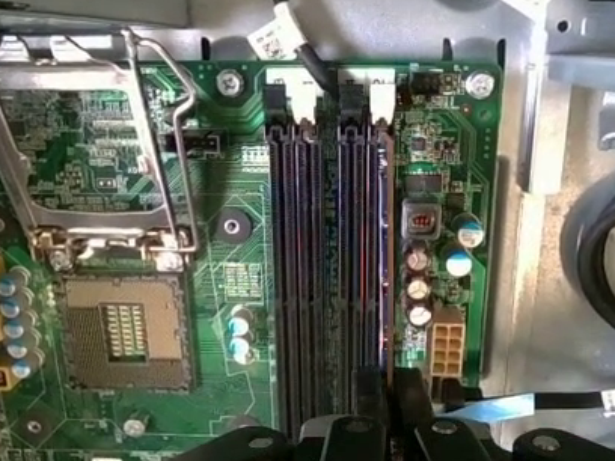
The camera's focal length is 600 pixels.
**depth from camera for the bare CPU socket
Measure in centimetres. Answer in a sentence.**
The depth at the bare CPU socket is 19cm.

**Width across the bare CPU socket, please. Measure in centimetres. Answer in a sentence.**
The real-world width of the bare CPU socket is close to 4cm.

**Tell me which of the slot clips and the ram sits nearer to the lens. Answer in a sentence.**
In this photo, of the slot clips and the ram, the one closer to the camera is the slot clips.

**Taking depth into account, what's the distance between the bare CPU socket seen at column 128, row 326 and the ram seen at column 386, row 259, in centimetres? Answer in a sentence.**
The direct distance between the bare CPU socket and the ram works out to 9cm.

